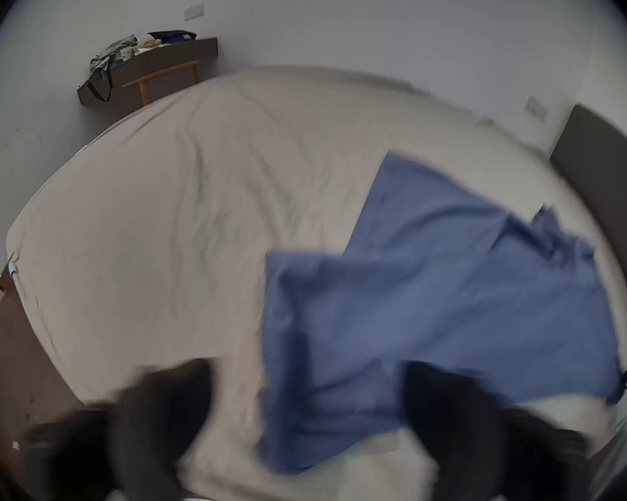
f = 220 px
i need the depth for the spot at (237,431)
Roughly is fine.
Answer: Roughly 0.11 meters from the viewpoint.
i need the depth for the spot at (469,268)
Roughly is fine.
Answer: Roughly 0.20 meters from the viewpoint.
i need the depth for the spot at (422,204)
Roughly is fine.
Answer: Roughly 0.25 meters from the viewpoint.
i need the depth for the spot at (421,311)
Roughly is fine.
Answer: Roughly 0.17 meters from the viewpoint.
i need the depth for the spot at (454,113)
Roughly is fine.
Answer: Roughly 0.71 meters from the viewpoint.
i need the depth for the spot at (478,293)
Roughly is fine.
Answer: Roughly 0.18 meters from the viewpoint.
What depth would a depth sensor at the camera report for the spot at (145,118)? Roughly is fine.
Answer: Somewhere near 0.44 meters.
